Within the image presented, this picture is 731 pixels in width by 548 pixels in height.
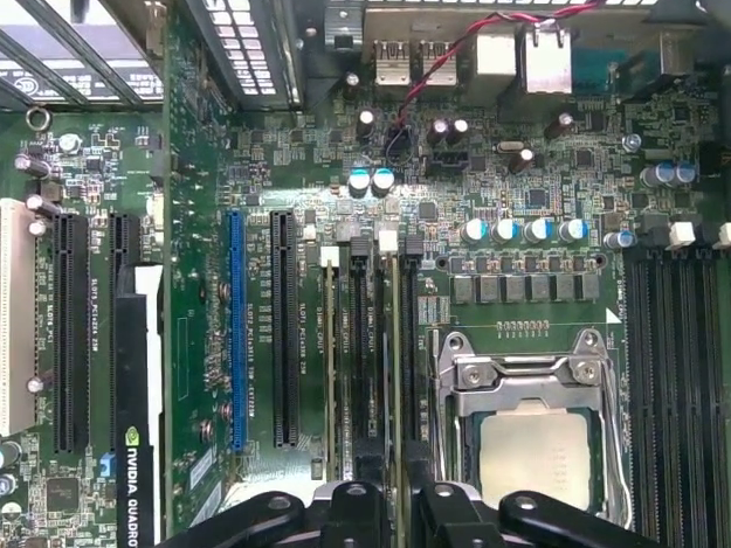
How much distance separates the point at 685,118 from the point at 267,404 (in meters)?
0.21

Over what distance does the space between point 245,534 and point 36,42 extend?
157 mm

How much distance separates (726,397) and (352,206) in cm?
17.5

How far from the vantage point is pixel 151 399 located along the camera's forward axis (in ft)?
0.36

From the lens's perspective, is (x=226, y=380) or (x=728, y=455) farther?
(x=728, y=455)

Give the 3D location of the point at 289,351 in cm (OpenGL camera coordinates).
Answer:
(-3.0, -3.0, -18.0)

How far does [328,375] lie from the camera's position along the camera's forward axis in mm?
177

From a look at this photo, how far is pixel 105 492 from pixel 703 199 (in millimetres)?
271

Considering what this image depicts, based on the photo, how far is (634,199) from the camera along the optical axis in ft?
0.64

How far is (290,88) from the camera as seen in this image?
0.17 meters

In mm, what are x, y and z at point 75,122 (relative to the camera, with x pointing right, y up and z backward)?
(-115, 61, -182)

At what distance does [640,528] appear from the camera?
0.18m

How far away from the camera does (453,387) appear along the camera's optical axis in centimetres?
18.2

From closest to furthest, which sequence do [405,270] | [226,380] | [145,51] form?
1. [145,51]
2. [226,380]
3. [405,270]

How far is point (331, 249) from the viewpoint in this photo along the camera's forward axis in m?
0.17

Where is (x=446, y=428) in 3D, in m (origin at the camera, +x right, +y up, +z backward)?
(0.032, -0.061, -0.181)

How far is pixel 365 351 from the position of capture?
0.598ft

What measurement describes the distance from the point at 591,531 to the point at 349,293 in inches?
4.43

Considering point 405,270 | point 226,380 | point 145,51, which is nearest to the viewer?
point 145,51

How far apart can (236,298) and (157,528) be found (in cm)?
8.2

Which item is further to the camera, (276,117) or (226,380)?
(276,117)

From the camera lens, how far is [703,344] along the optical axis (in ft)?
0.62
